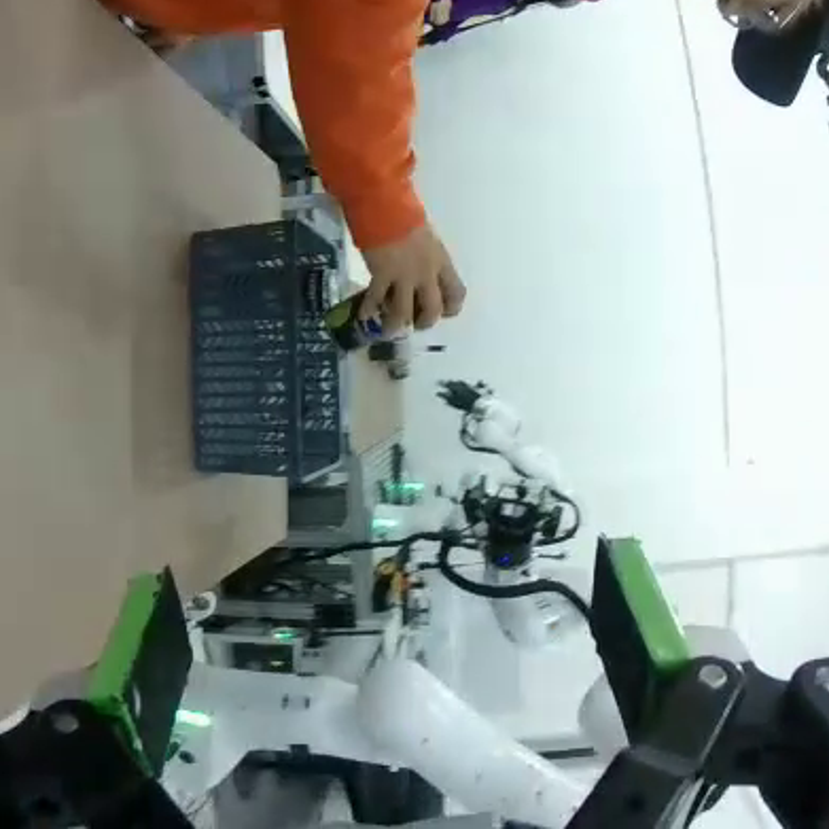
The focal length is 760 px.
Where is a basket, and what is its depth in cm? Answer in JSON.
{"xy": [263, 353], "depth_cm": 84.1}
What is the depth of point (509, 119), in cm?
433.8
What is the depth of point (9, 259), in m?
0.518
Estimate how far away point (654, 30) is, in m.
4.219
